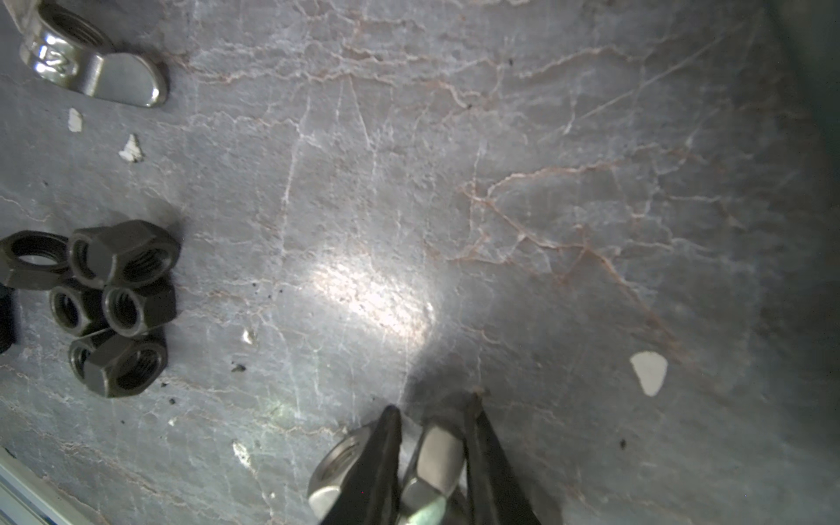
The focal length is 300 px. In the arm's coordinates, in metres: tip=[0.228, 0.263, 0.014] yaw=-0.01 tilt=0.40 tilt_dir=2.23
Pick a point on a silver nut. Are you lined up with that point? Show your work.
Silver nut: at (328, 478)
Going straight down, the gripper lands at: (427, 424)
Error right in the image: about -0.029 m
Error up in the image: about -0.014 m
Image right, in the arm's axes = (cos(yaw), sin(yaw)) = (cos(-0.01), sin(-0.01)) = (1.000, -0.010)
Image up, in the arm's axes = (-sin(yaw), cos(yaw)) = (0.010, 1.000)
Move = error right * image right + error up * image up = -0.029 * (1.000, -0.010) + (-0.014) * (0.010, 1.000) = (-0.029, -0.014) m
New position = tip + move = (0.228, 0.263) + (-0.029, -0.014) = (0.199, 0.249) m
Distance to move = sqrt((-0.029)^2 + (-0.014)^2) = 0.032 m
Lined up (within 0.02 m)? 0.032 >= 0.02, so no
